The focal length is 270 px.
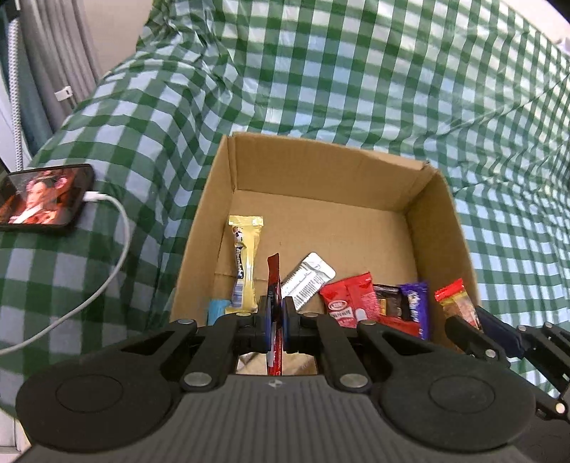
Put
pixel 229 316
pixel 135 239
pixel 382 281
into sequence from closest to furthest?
pixel 229 316 → pixel 135 239 → pixel 382 281

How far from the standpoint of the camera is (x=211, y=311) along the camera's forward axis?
11.15 inches

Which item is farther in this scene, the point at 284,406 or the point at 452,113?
the point at 452,113

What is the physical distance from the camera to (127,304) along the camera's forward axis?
0.823ft

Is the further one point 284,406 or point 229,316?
point 229,316

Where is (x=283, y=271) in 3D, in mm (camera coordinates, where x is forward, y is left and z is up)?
(320, -7, -41)

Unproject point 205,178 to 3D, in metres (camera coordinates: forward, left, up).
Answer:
(0.424, 0.120, 0.099)

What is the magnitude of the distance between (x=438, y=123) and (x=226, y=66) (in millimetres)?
455

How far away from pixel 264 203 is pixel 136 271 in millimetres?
193

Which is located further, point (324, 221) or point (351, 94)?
point (351, 94)

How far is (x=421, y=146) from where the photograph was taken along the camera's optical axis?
0.476 meters

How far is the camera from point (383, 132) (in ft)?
1.512

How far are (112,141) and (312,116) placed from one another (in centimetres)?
39.1

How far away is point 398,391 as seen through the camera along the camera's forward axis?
50 mm

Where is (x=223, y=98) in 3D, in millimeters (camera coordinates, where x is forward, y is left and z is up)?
(453, 104, 268)

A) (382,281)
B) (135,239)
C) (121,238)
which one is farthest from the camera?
(382,281)

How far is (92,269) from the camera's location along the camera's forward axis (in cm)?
20.2

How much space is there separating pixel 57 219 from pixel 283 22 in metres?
0.501

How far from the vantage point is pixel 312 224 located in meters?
0.358

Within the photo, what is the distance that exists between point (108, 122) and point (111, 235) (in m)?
0.155

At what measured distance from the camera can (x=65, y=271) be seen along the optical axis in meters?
0.180

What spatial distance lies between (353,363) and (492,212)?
1.907ft

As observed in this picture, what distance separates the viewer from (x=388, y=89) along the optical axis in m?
0.459
